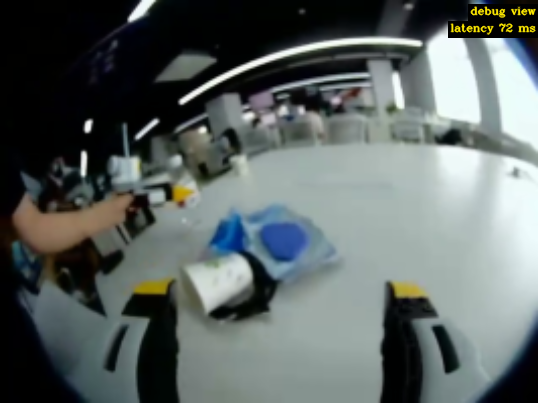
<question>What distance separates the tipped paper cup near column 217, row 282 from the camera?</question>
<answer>18.3 centimeters</answer>
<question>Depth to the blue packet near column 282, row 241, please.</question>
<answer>29.4 centimeters</answer>
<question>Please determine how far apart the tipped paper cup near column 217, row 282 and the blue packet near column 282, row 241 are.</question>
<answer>13.7 centimeters</answer>
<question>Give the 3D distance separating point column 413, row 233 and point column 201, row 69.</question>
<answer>395.8 centimeters</answer>
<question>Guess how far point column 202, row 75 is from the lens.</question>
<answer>326.8 centimeters</answer>
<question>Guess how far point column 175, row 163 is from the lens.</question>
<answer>33.0 centimeters</answer>
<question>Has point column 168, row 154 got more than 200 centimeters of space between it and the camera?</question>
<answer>yes</answer>
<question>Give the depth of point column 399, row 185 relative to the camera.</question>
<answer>40.3 centimeters</answer>
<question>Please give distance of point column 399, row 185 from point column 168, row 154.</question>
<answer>611.5 centimeters</answer>
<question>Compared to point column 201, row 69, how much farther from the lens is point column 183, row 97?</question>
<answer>135.6 centimeters</answer>
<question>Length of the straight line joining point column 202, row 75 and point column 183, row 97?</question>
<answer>103.9 centimeters</answer>
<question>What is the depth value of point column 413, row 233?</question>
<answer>24.3 centimeters</answer>
